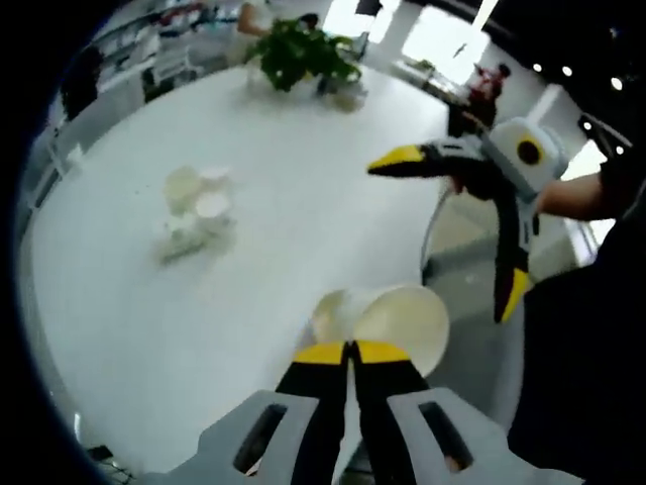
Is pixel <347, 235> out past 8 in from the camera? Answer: Yes
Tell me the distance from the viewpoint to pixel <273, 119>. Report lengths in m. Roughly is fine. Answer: 0.52 m, roughly.
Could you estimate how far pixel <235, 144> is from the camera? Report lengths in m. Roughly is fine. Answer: Depth: 0.43 m.
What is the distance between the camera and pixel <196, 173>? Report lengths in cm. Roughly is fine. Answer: Estimated at 26 cm.
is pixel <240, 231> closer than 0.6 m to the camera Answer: Yes
